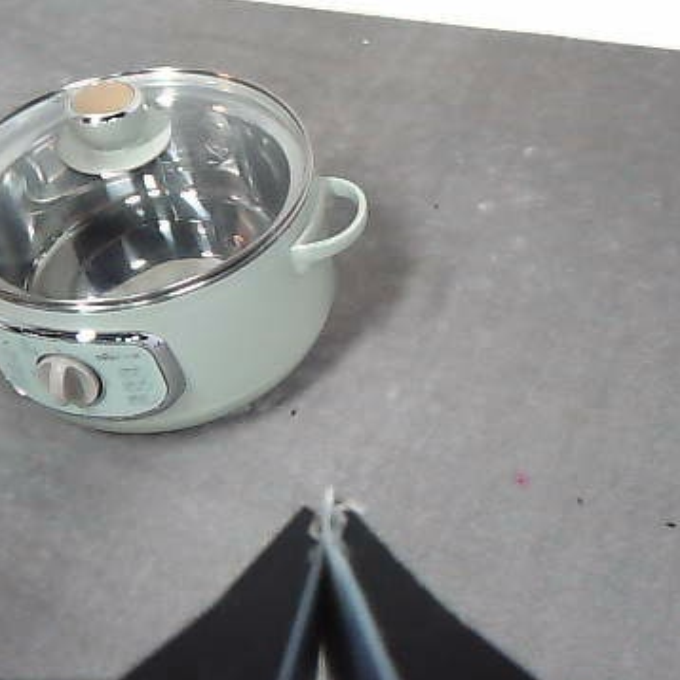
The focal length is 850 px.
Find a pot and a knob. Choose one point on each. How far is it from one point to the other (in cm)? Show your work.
Pot: at (135, 234), depth ≈ 63.4 cm
Knob: at (73, 382), depth ≈ 49.9 cm
Difference across the image ≈ 10.6 cm
Depth difference = 63.4 - 49.9 = 13.5 cm
Straight-line distance = sqrt(difference across the image^2 + depth difference^2) = sqrt(10.6^2 + 13.5^2) = 17.2 cm
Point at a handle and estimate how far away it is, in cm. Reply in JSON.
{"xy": [304, 253], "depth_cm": 51.3}
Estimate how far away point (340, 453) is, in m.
0.557
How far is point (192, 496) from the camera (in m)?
0.544
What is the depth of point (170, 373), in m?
0.503
